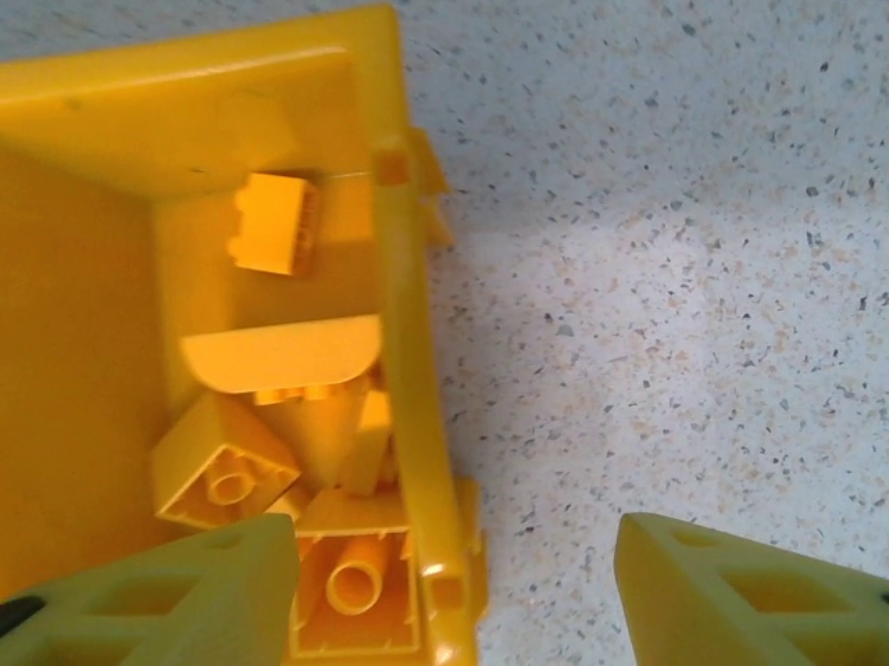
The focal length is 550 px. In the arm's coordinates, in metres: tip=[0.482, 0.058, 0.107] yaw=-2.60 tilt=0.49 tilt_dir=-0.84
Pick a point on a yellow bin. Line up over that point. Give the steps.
Yellow bin: pixel (395, 250)
Where the gripper would land: (463, 508)
Gap right in the image ≈ -0.013 m
Gap up in the image ≈ 0.054 m
Image right, in the arm's axes = (cos(yaw), sin(yaw)) = (cos(-2.60), sin(-2.60)) = (-0.857, -0.516)
Image up, in the arm's axes = (-sin(yaw), cos(yaw)) = (0.516, -0.857)
Move = gap right × image right + gap up × image up = -0.013 × (-0.857, -0.516) + 0.054 × (0.516, -0.857) = (0.039, -0.040) m
Goal = tip + move = (0.482, 0.058) + (0.039, -0.040) = (0.521, 0.018) m
Distance to move = √(0.039² + (-0.040)²) = 0.056 m
Lined up already (within 0.02 m)? 0.056 ≥ 0.02, so no
